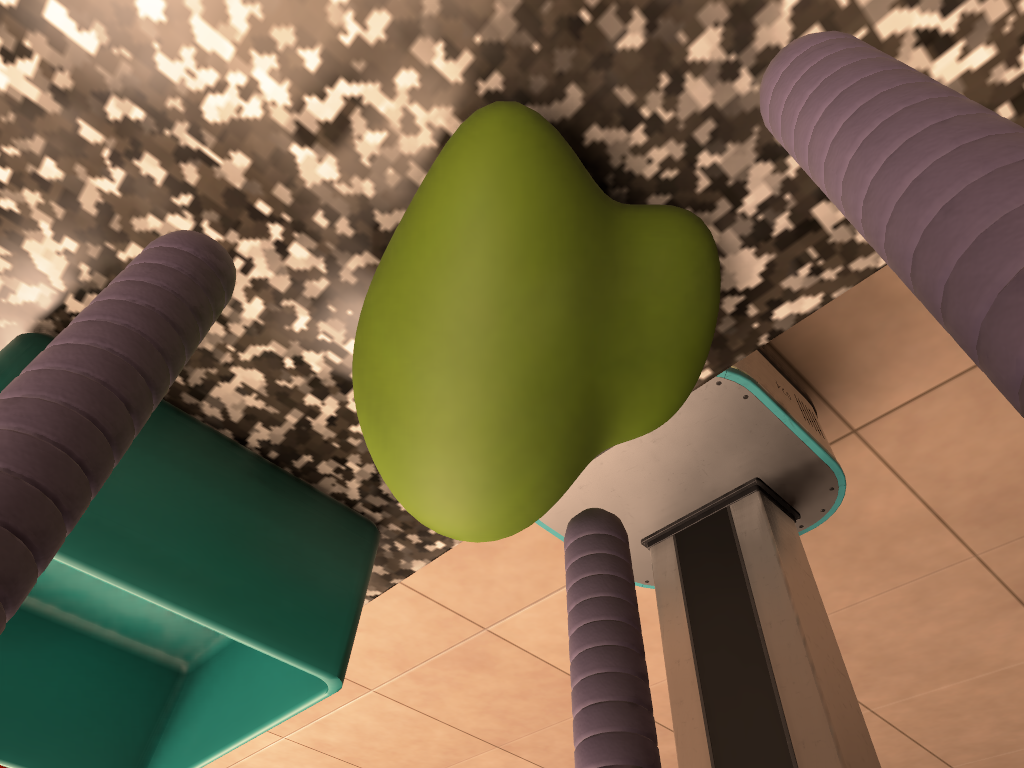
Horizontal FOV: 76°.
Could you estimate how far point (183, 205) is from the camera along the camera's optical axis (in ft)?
0.540

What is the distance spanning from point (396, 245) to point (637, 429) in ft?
0.223

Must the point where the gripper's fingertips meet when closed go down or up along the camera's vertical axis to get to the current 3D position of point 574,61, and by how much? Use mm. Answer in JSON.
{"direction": "up", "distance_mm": 55}

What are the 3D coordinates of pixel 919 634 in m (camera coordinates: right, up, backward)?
(1.181, -0.726, -1.896)

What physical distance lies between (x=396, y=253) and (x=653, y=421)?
0.069 metres

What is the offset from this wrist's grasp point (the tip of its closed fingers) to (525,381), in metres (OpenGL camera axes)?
(0.000, -0.013, 0.015)

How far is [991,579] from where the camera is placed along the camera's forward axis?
1.717 metres

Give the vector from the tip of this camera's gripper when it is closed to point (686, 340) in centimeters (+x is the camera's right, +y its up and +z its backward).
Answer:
(3.6, -0.4, -0.6)

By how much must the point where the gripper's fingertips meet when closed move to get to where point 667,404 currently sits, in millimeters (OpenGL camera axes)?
(33, -19, -10)

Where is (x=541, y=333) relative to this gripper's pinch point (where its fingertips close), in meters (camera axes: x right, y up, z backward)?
(0.003, -0.004, 0.016)

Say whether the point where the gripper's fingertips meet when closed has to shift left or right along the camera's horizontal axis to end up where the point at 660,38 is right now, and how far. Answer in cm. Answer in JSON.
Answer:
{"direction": "right", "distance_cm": 2.8}

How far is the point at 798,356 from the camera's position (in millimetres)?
1301

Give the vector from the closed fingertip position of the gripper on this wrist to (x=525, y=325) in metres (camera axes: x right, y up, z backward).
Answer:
(0.000, -0.003, 0.017)

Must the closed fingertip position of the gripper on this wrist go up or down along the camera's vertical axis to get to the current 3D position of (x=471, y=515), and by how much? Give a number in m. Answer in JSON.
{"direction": "down", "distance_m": 0.041}

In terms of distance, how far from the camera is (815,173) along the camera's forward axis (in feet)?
0.278

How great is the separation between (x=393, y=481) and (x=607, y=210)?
74 millimetres

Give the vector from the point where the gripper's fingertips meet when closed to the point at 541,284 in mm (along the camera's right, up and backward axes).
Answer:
(3, 5, 17)

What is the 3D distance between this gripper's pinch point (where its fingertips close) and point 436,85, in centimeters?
5.5

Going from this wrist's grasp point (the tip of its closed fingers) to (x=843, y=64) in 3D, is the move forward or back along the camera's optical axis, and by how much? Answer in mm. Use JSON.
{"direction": "back", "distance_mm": 54}

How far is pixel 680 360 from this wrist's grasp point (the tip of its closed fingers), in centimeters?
3.6
